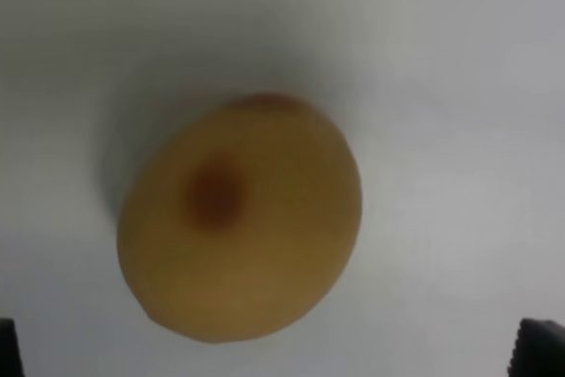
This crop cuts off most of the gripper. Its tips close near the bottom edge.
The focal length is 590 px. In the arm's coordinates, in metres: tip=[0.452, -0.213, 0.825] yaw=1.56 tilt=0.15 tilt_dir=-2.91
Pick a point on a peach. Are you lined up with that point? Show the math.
Peach: pixel (239, 221)
Where the gripper would land: (266, 319)
Gap right in the picture ≈ -0.006 m
Gap up in the picture ≈ 0.023 m
Picture right, in the arm's axes = (cos(yaw), sin(yaw)) = (cos(1.56), sin(1.56)) = (0.011, 1.000)
Picture up, in the arm's axes = (-sin(yaw), cos(yaw)) = (-1.000, 0.011)
Move = gap right · picture right + gap up · picture up = -0.006 · (0.011, 1.000) + 0.023 · (-1.000, 0.011) = (-0.023, -0.006) m
Goal = tip + move = (0.452, -0.213) + (-0.023, -0.006) = (0.429, -0.219) m
Length of the move = √((-0.023)² + (-0.006)²) = 0.024 m
Lined up (within 0.02 m)? 0.024 ≥ 0.02, so no
